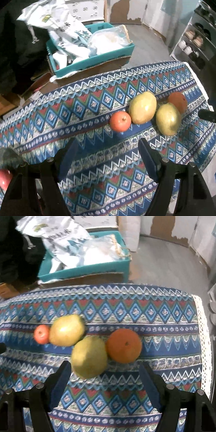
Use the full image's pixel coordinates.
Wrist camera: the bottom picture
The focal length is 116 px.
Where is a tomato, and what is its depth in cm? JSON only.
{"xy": [41, 334], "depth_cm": 22.5}
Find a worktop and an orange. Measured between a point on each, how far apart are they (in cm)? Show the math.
Worktop: pixel (110, 399), depth ≈ 21.3 cm
Orange: pixel (124, 345), depth ≈ 19.2 cm
Offset across the image ≈ 12.0 cm
Depth offset = 21.3 − 19.2 = 2.1 cm
Total distance = √(offset across the image² + depth offset²) = √(12.0² + 2.1²) = 12.2 cm
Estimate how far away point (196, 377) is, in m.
0.187
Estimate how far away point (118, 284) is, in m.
0.265
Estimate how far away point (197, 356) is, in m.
0.201
